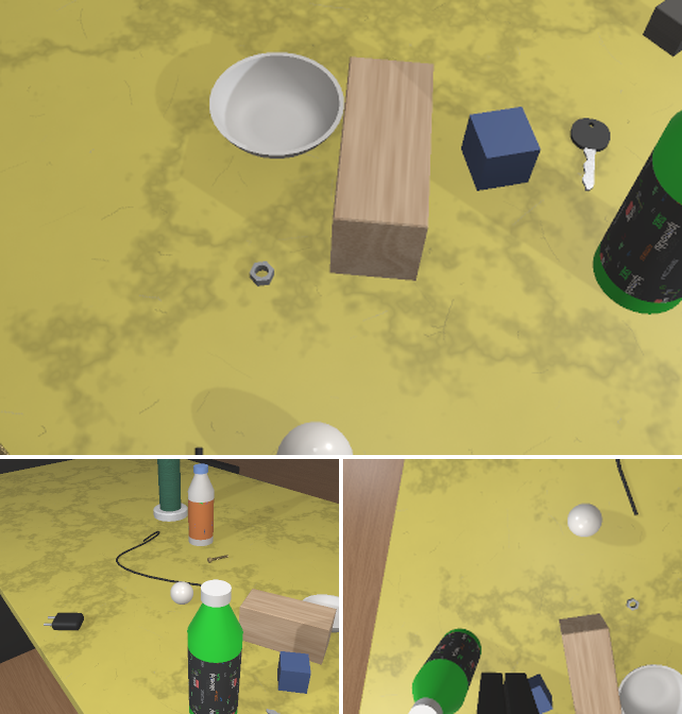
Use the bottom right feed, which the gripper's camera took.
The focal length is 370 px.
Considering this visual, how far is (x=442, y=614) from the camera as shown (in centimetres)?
51.0

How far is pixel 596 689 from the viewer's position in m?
0.45

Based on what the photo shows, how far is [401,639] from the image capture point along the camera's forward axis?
1.710 ft

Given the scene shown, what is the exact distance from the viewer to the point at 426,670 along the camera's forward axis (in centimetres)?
38.8

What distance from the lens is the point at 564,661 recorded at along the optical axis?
51.3 centimetres

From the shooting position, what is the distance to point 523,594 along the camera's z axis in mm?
497

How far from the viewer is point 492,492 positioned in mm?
472

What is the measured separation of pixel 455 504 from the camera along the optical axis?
47.8 cm
